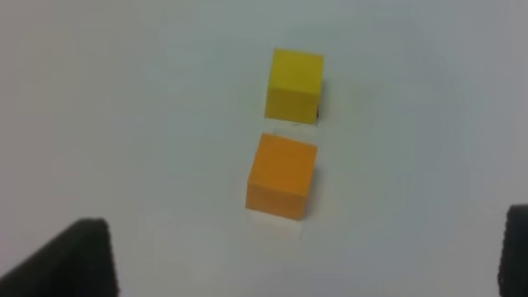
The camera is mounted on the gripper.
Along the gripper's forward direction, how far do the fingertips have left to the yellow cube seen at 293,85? Around 284 mm.
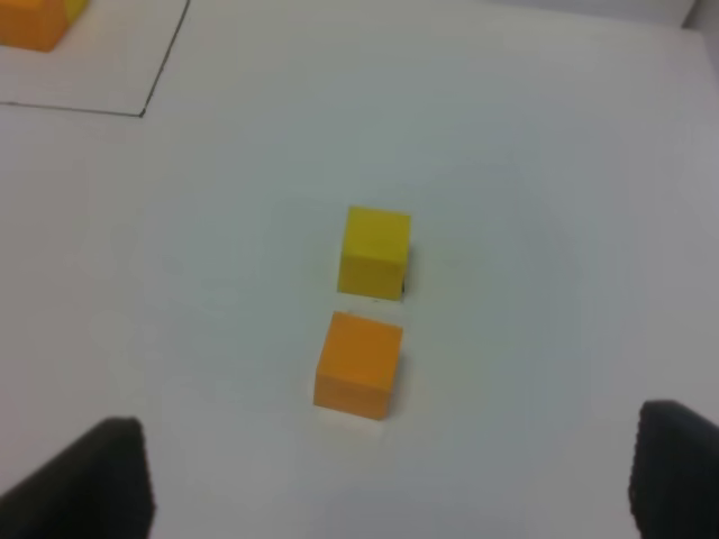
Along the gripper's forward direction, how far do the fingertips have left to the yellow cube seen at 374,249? Around 285 mm.
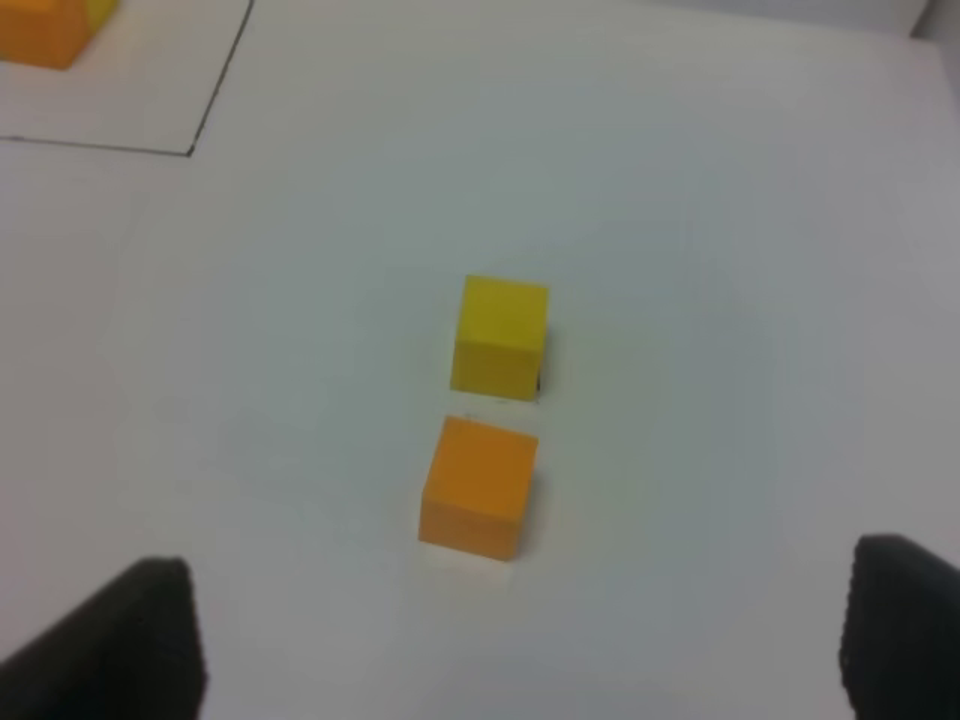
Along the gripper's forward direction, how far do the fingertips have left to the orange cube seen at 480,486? Around 218 mm.
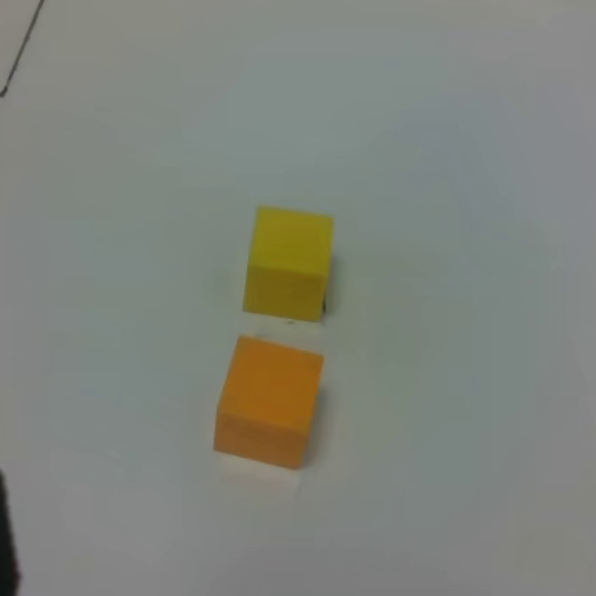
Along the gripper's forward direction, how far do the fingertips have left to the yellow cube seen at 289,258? Around 285 mm.
